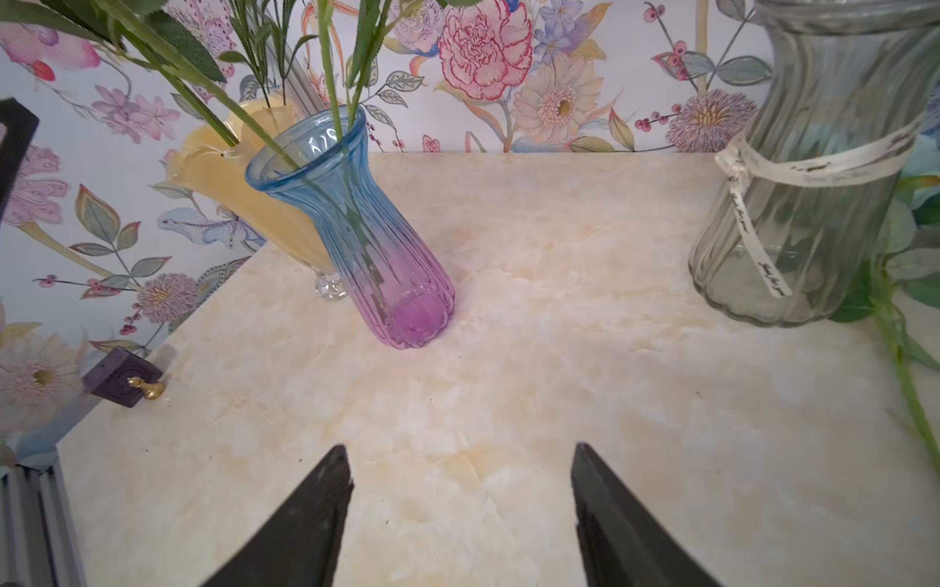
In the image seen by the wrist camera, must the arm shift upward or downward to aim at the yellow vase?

It has to go up to point at the yellow vase.

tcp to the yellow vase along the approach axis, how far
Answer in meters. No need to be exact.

Roughly 0.26 m.

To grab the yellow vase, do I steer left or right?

From what I can see, left.

